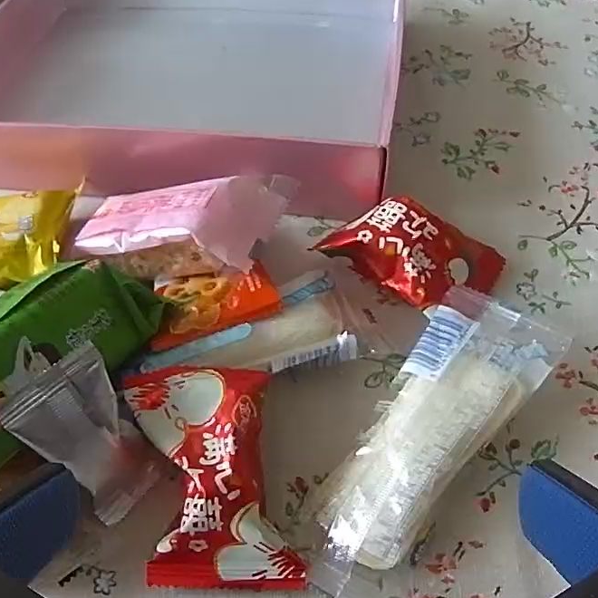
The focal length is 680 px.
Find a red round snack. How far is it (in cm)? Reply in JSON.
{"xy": [200, 417], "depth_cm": 21.7}
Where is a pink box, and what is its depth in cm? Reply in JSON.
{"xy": [125, 73], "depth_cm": 38.9}
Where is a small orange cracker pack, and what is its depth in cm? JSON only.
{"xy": [231, 298], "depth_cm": 25.1}
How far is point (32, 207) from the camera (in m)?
0.286
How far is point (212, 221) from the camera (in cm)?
24.5
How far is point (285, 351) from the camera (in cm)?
24.4
